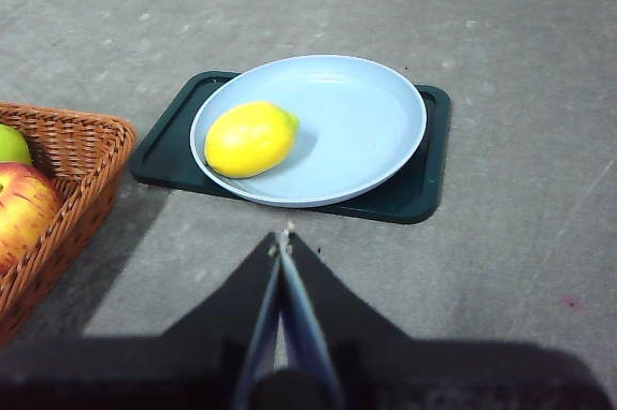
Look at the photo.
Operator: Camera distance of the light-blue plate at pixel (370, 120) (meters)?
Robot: Somewhere near 0.427 m.
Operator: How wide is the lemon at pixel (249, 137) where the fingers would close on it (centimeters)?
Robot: roughly 7.0 cm
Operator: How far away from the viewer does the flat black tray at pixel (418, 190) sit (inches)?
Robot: Approximately 14.6 in.
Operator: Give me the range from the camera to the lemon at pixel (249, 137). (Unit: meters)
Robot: Close to 0.367 m.
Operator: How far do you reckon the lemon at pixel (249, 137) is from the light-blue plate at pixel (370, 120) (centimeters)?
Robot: That's roughly 12.0 cm.
